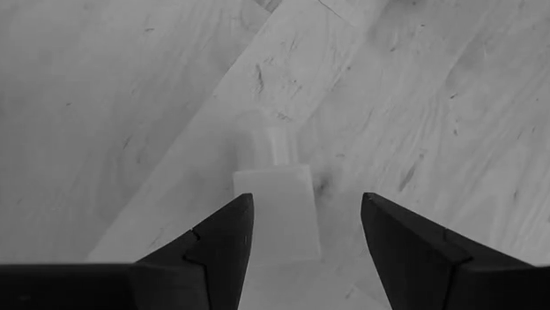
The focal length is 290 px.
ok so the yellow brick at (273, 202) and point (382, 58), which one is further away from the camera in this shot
point (382, 58)
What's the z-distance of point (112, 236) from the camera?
approximately 13.3 centimeters
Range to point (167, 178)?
approximately 13.6 centimeters
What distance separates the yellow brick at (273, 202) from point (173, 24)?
approximately 9.9 centimeters
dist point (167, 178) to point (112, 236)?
approximately 3.7 centimeters
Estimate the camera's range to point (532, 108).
approximately 15.4 centimeters
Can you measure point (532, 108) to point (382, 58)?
approximately 9.1 centimeters
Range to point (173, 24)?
approximately 13.8 centimeters
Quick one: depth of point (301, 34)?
approximately 14.4 centimeters
